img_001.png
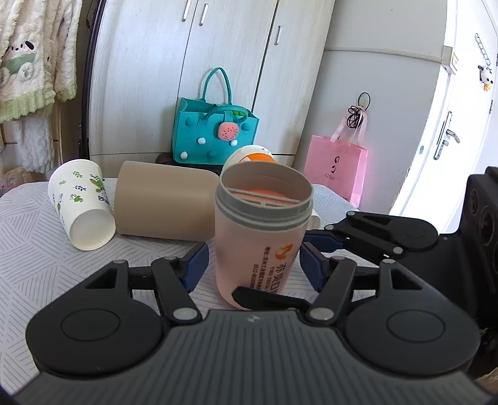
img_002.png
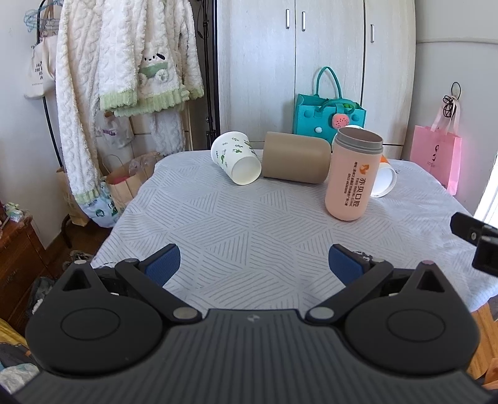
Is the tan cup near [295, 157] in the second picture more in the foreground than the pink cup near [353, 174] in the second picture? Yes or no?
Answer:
No.
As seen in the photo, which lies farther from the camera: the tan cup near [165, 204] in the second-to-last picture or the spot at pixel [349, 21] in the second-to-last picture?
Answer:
The spot at pixel [349, 21] in the second-to-last picture.
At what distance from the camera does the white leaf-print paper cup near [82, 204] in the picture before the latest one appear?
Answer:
16.3 cm.
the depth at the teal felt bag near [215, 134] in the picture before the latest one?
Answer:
75.8 cm.
